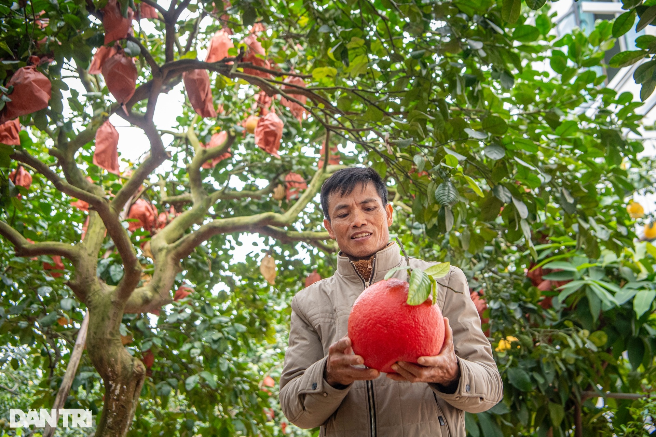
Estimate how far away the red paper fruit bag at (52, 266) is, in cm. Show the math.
Edge pixels: (55, 255), (55, 278)
Physical size ≈ 14.1 cm
Size in the image = 278 - 255 = 23 px
Focal length ≈ 520 px
Depth = focal length · physical size / size in the image = 520 · 14.1 / 23 = 318.8 cm
